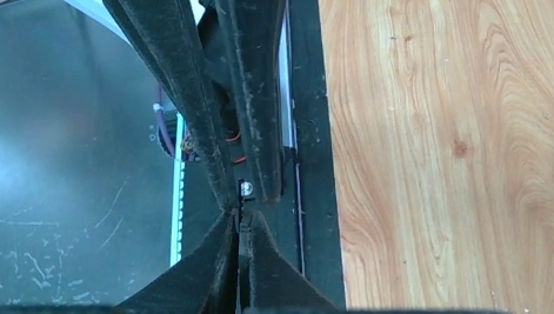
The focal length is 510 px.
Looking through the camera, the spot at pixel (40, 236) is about fifty-five centimetres away.
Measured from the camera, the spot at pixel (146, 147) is fifty-six centimetres away.
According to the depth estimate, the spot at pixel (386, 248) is forty-four centimetres from the camera.
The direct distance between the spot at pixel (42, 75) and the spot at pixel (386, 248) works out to forty-nine centimetres.
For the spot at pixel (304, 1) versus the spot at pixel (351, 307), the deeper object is the spot at pixel (304, 1).
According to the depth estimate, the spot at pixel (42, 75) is sixty-five centimetres from the camera.
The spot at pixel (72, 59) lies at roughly sixty-four centimetres from the camera.
